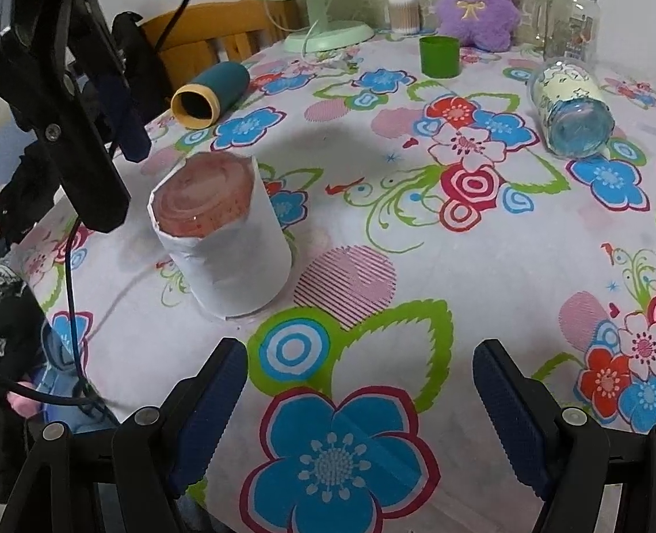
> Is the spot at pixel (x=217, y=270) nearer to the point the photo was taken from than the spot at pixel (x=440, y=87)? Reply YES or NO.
YES
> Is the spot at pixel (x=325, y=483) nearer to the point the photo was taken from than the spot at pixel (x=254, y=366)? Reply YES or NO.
YES
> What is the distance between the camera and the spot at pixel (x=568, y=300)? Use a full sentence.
The spot at pixel (x=568, y=300) has a depth from the camera of 0.167 metres.
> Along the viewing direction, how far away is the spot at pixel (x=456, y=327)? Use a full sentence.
The estimated depth of the spot at pixel (x=456, y=327) from the camera is 0.175 metres.
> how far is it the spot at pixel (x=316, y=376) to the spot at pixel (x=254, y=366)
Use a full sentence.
The spot at pixel (x=316, y=376) and the spot at pixel (x=254, y=366) sit about 0.035 metres from each other.
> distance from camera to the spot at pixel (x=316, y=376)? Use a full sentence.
The distance from the camera to the spot at pixel (x=316, y=376) comes out to 0.173 metres.
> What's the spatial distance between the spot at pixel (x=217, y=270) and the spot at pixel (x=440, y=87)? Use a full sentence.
Between the spot at pixel (x=217, y=270) and the spot at pixel (x=440, y=87), the distance is 0.336 metres.
